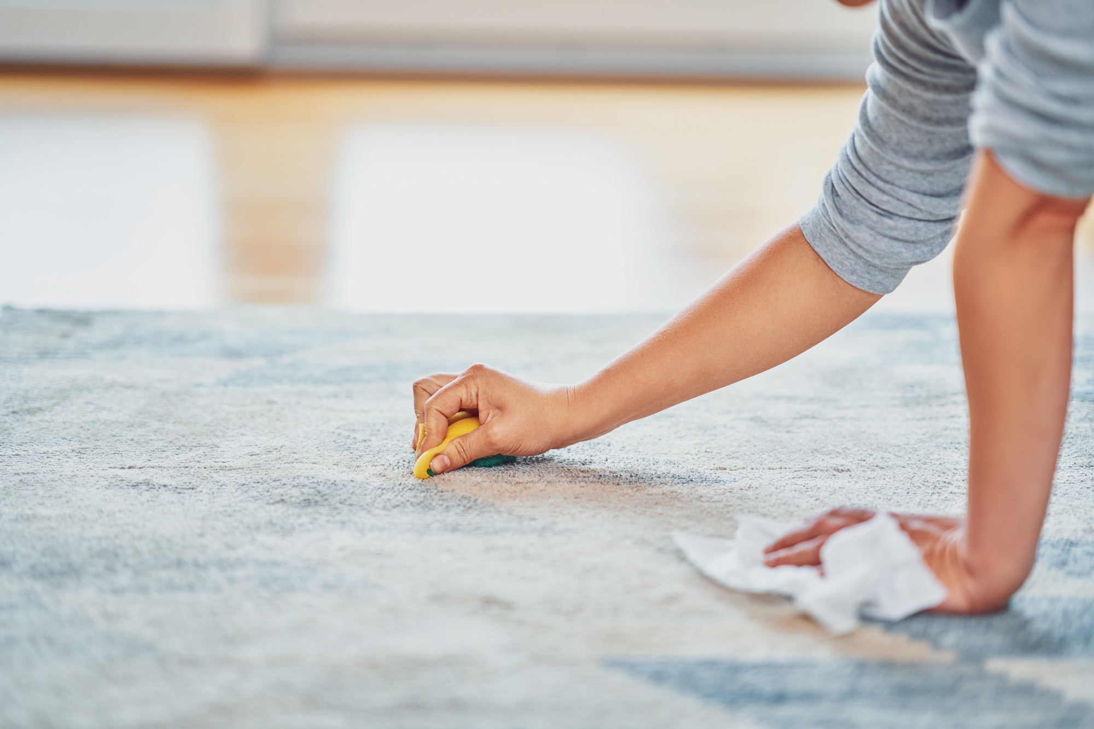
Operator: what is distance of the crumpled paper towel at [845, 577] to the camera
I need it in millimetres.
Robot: Maybe 1090 mm.
